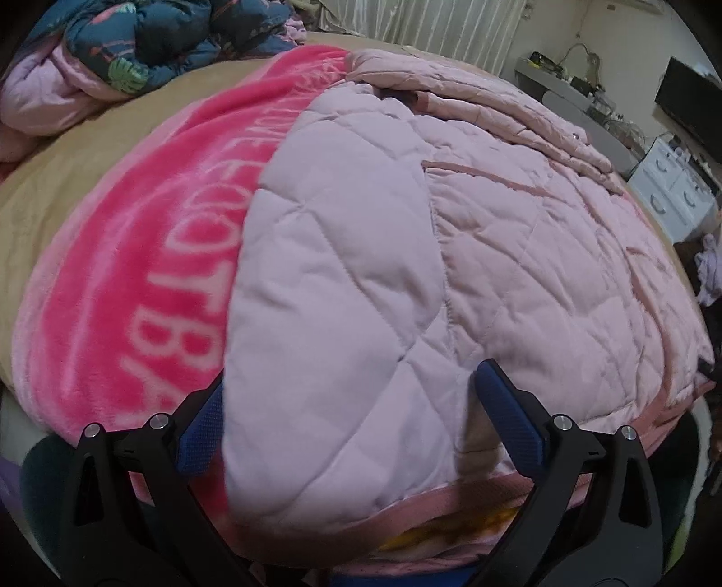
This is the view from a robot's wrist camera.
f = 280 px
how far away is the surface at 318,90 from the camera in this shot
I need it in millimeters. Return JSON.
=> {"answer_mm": 333}
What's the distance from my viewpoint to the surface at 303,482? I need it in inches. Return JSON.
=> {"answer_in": 2.5}
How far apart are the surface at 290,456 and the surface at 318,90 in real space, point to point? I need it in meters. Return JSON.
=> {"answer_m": 0.432}
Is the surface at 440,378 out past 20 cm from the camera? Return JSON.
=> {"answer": false}
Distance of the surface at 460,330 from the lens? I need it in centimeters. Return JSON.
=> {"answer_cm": 11.0}
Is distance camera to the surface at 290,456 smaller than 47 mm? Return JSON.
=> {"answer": false}
